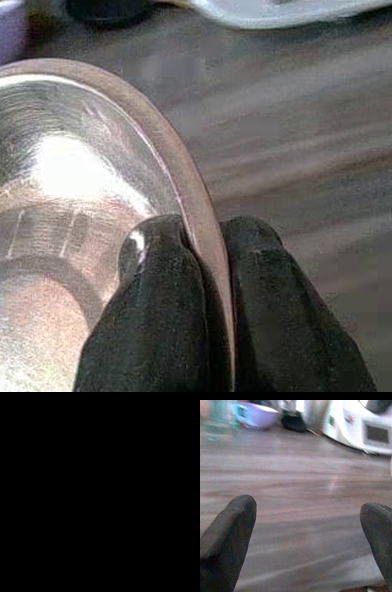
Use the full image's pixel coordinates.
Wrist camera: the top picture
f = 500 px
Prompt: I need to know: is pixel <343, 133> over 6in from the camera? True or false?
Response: true

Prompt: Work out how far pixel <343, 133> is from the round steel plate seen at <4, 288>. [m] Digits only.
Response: 0.17

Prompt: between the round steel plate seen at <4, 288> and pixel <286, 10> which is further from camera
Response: pixel <286, 10>

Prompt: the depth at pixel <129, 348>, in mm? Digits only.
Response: 62

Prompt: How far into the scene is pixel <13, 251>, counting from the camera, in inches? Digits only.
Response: 6

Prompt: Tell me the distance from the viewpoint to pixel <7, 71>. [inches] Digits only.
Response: 6

